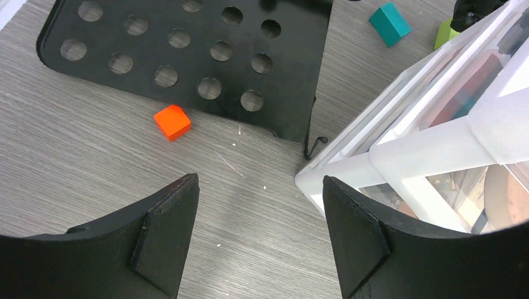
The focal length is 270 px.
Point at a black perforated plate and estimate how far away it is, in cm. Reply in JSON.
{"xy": [109, 40], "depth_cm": 25.5}
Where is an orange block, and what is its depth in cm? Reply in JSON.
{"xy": [171, 119], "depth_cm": 24.9}
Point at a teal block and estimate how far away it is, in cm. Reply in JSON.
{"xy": [388, 22], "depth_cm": 35.2}
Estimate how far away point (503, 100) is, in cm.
10.0
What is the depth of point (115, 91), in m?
0.26
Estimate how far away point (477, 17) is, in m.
0.28
